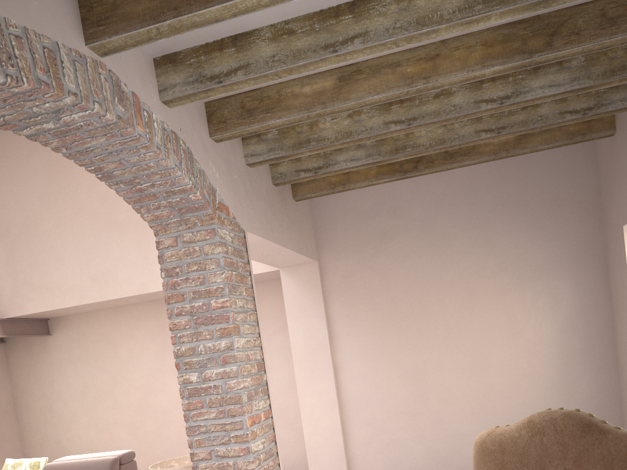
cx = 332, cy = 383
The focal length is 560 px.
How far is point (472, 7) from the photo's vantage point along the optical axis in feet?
7.46

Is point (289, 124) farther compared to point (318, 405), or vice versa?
point (318, 405)

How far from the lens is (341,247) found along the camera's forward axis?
5.29 metres

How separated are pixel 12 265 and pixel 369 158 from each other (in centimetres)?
437

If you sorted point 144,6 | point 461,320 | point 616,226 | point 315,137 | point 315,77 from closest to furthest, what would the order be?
point 144,6, point 315,77, point 315,137, point 616,226, point 461,320

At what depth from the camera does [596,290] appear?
4.83 meters

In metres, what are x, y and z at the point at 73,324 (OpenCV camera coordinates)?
(-3.17, -0.72, 6.81)

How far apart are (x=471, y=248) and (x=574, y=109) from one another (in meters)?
1.52

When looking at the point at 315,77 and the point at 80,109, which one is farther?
the point at 315,77

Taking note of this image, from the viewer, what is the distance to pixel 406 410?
532 centimetres

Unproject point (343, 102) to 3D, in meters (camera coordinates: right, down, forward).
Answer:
(0.06, -1.49, 2.95)

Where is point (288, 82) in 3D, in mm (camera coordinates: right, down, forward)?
(-240, -1631, 3008)

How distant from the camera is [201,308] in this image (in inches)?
125

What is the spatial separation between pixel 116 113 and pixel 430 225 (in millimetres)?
3354

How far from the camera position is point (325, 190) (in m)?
4.63

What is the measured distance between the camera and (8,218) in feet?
19.9

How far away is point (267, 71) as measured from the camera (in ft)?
8.17

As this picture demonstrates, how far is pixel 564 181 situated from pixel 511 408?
6.66 ft

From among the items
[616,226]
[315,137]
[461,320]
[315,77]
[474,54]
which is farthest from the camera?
[461,320]

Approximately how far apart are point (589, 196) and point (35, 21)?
14.3ft

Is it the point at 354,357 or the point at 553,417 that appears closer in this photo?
the point at 553,417

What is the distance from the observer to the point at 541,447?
1.30 m

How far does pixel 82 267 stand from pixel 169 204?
136 inches
